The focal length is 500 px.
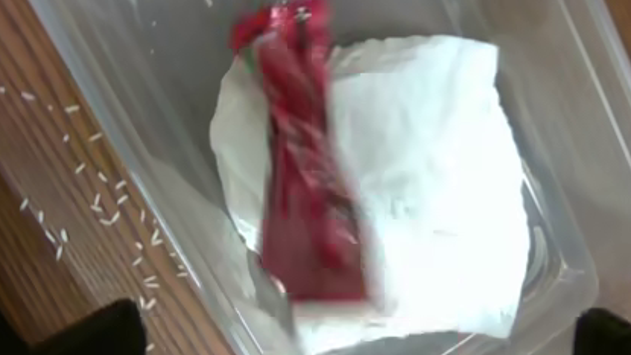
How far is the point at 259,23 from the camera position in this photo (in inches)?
8.63

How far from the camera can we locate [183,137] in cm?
26.8

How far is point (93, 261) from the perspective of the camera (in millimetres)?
271

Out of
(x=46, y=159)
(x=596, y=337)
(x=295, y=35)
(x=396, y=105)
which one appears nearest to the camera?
(x=596, y=337)

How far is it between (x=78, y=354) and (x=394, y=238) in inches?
7.44

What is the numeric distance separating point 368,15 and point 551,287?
195 millimetres

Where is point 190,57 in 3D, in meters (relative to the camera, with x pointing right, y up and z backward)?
(-0.065, 0.063, -0.263)

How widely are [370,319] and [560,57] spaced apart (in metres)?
0.16

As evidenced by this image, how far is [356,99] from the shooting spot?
0.24m

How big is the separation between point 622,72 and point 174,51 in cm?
21.3

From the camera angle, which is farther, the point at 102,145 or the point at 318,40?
the point at 102,145

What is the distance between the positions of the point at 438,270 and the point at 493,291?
3.5 cm

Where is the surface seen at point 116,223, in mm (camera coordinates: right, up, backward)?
(-104, -24, -271)

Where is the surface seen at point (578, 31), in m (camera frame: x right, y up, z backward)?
(0.110, 0.061, -0.195)

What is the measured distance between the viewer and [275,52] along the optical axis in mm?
217

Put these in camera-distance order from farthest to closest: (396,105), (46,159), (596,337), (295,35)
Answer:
(46,159), (396,105), (295,35), (596,337)

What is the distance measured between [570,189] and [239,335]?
0.692 feet

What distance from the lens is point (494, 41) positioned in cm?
27.6

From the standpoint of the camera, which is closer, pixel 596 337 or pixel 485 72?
pixel 596 337

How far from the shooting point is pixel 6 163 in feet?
0.86

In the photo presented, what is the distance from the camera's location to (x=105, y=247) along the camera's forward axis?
0.891ft

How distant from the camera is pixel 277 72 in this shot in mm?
218

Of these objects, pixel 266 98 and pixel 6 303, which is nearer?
pixel 266 98
